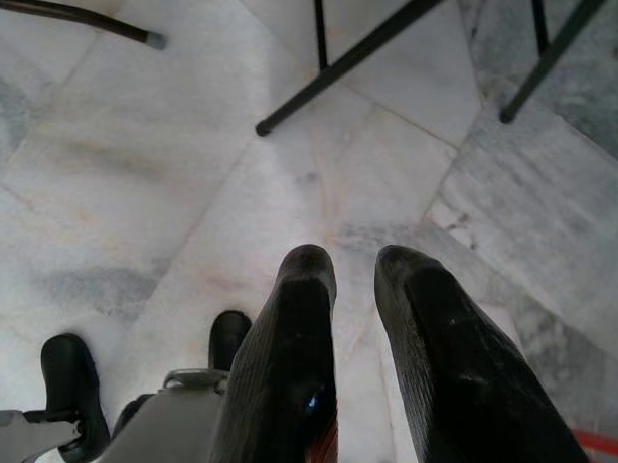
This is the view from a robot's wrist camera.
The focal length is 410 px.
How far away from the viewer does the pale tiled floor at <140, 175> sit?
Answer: 26.4 in
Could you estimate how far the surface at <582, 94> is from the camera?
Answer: 28.3 in
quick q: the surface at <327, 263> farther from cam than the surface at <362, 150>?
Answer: no
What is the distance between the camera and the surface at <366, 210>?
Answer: 26.8 in
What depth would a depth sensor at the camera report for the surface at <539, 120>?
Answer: 28.1 in
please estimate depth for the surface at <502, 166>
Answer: 27.7 in
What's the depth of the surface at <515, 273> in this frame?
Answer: 27.0 in
